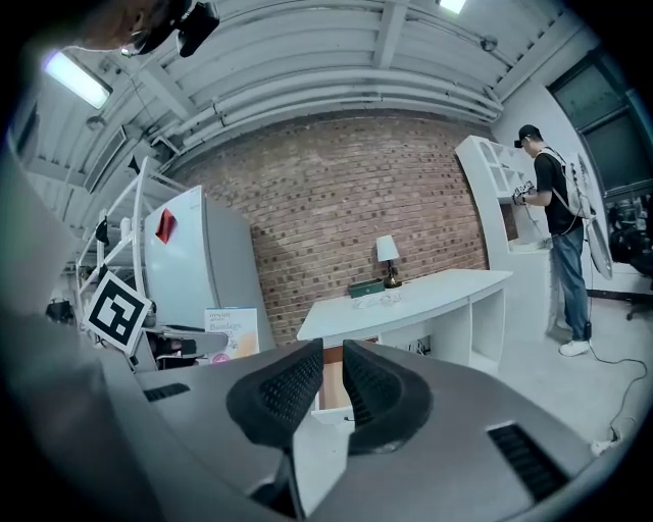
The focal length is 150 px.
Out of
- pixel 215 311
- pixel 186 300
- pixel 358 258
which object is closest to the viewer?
pixel 215 311

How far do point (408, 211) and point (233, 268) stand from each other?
1456mm

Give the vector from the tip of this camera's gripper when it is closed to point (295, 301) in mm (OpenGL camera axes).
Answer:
(-269, -280, -1143)

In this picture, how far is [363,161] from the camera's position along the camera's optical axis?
128.4cm

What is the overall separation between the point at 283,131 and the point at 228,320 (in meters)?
1.851

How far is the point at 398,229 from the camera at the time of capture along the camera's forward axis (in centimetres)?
126.5

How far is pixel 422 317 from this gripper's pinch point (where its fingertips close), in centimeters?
68.6

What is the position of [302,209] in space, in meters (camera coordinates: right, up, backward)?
(-0.220, 0.442, -1.263)

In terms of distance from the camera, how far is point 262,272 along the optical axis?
125.2 cm

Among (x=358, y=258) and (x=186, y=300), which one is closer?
(x=186, y=300)

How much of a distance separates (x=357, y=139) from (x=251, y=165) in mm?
1086

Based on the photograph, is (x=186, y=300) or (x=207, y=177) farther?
(x=207, y=177)

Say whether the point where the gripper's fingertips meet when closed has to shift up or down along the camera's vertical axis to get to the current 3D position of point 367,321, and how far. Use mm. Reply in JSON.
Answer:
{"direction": "down", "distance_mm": 213}

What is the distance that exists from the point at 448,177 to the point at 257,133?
2.113 m

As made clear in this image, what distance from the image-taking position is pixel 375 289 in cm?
108.2

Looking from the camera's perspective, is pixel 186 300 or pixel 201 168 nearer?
pixel 186 300

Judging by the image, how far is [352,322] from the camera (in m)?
0.677

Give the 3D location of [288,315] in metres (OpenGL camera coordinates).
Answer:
(-0.341, -0.460, -1.248)

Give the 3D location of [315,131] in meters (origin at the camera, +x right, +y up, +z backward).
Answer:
(-0.129, 1.336, -1.301)

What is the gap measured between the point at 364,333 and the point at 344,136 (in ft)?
5.623

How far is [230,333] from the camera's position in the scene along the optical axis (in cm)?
21.9

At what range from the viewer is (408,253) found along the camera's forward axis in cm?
126.0

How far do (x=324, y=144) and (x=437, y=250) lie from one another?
1.473 metres

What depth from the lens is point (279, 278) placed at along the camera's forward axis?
125.1cm

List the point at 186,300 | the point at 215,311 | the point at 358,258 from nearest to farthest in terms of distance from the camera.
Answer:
the point at 215,311
the point at 186,300
the point at 358,258

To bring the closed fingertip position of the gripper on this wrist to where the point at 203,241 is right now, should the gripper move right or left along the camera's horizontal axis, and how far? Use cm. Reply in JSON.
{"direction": "left", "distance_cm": 59.5}

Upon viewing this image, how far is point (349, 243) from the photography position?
1.258 metres
